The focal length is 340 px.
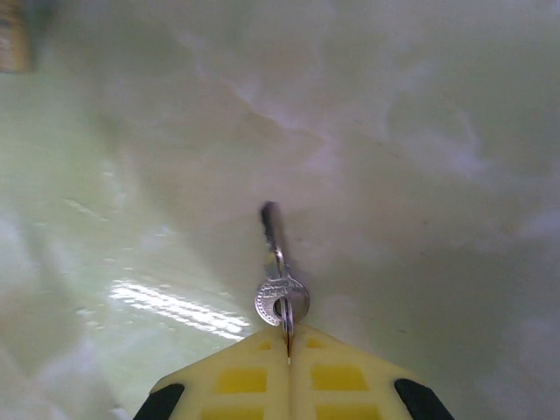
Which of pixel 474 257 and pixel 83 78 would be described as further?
pixel 83 78

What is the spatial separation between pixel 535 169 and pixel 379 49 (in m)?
0.051

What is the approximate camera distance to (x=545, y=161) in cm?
8.6

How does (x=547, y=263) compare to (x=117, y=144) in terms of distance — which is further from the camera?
(x=117, y=144)

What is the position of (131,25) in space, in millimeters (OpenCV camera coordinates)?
(-47, -58, 106)

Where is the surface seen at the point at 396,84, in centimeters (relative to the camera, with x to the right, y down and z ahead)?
(3.1, -3.4, 9.2)

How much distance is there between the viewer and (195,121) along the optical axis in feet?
0.335

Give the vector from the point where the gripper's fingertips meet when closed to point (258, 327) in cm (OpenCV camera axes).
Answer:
(-0.9, -0.2, 0.6)

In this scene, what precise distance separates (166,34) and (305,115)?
5.1 cm

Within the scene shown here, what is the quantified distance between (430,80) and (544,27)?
0.029 meters

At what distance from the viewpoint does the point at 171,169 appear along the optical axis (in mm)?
103

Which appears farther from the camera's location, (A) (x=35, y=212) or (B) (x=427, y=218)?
(A) (x=35, y=212)

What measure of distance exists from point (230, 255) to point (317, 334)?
1.33 inches

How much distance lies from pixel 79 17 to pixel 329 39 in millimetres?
82

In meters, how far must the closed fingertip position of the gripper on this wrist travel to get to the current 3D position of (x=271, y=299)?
0.013

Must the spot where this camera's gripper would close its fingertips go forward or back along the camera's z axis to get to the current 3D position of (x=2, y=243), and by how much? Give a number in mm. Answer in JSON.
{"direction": "forward", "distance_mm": 22}

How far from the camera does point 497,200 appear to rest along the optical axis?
0.287ft

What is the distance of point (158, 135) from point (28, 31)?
0.060 meters

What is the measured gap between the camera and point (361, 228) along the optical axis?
3.69 inches

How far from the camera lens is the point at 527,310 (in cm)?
8.6

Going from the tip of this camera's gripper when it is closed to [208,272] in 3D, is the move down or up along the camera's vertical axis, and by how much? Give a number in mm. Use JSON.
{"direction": "up", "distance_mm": 18}

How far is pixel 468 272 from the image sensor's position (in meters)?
0.089

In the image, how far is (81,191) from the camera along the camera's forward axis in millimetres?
109

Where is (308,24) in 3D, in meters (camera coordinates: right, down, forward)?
(0.007, -0.053, 0.096)

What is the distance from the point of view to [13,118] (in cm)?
11.3
